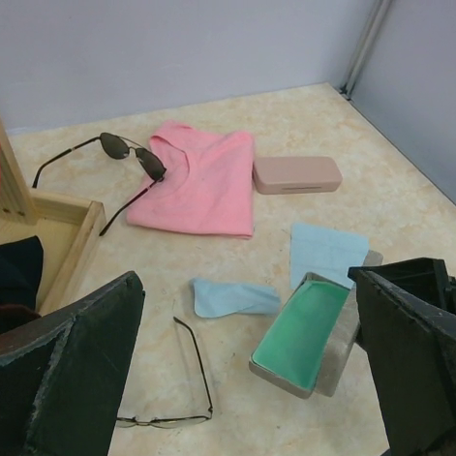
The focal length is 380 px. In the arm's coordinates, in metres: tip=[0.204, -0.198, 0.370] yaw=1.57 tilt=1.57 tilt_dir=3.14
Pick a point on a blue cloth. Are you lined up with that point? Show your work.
Blue cloth: pixel (216, 299)
Spot straight below the gripper: (195, 451)
Error right in the image ≈ 0.010 m
Error up in the image ≈ 0.184 m
Image right, in the arm's axes = (cos(yaw), sin(yaw)) = (cos(1.57), sin(1.57)) = (0.001, 1.000)
Image up, in the arm's axes = (-sin(yaw), cos(yaw)) = (-1.000, 0.001)
Move = error right * image right + error up * image up = 0.010 * (0.001, 1.000) + 0.184 * (-1.000, 0.001) = (-0.184, 0.010) m
New position = tip + move = (0.204, -0.198) + (-0.184, 0.010) = (0.020, -0.188) m
Distance to move = sqrt((-0.184)^2 + 0.010^2) = 0.184 m
Lined up (within 0.02 m)? 0.184 >= 0.02, so no
